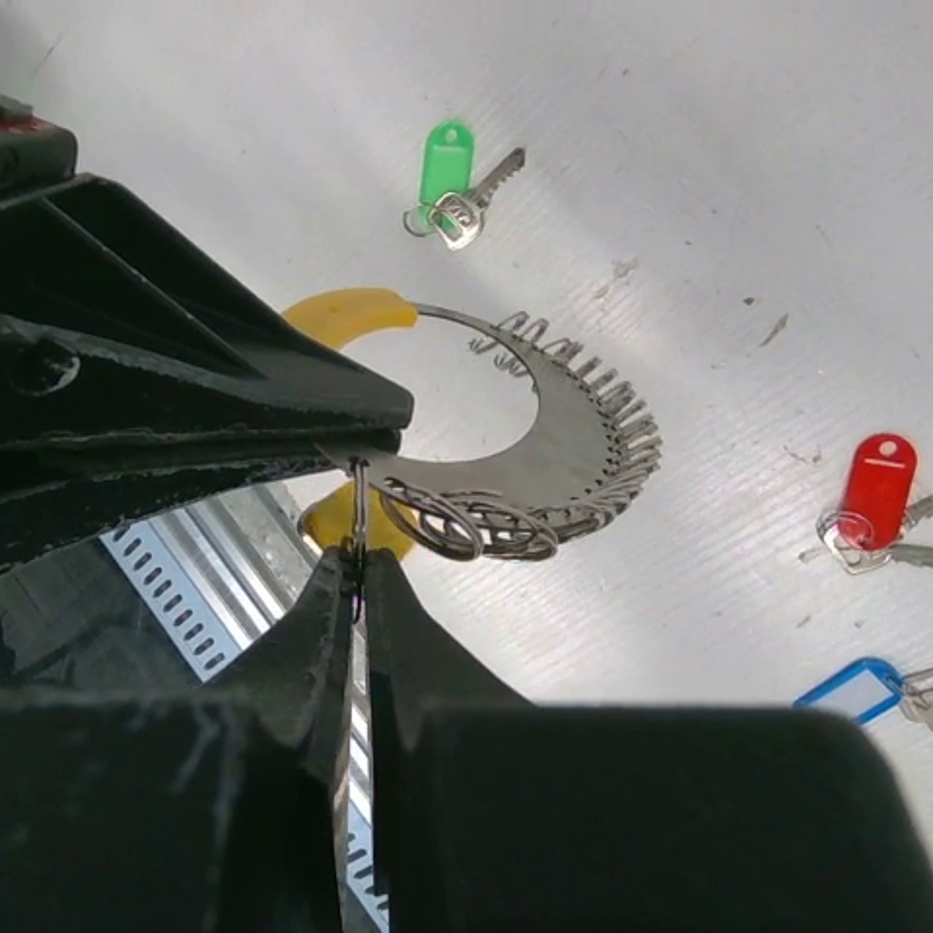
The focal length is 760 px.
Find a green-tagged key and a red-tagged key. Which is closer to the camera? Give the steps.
Green-tagged key: pixel (449, 144), depth ≈ 34.9 cm
Red-tagged key: pixel (885, 457), depth ≈ 30.7 cm
Compare the depths: 30.7 < 34.9
Closer: red-tagged key
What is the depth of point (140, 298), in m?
0.134
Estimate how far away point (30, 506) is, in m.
0.114
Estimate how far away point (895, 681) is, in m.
0.320
